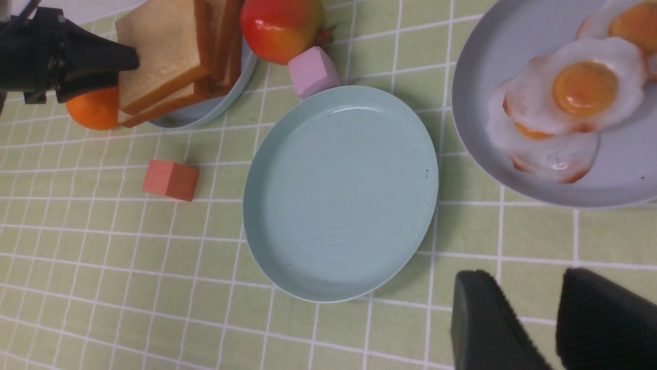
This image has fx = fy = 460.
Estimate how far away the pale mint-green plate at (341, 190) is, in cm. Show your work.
Real span ≈ 18.5 cm
Edge pixels: (288, 292), (393, 96)
Span in pixels = √((393 − 288)² + (292 − 96)²) = 222 px
Distance from the camera = focal length × real span ÷ span in pixels = 460 × 18.5 ÷ 222 = 38.3 cm
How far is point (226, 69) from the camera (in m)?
0.484
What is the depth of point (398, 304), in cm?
35.8
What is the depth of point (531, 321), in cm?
31.1
